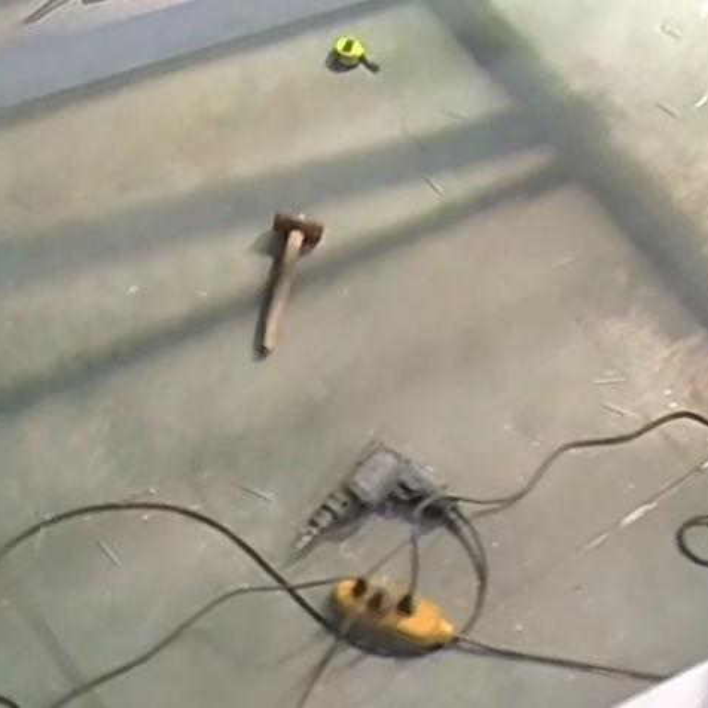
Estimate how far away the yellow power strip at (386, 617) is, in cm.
123.3
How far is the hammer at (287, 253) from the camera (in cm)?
152.5
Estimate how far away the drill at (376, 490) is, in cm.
131.1
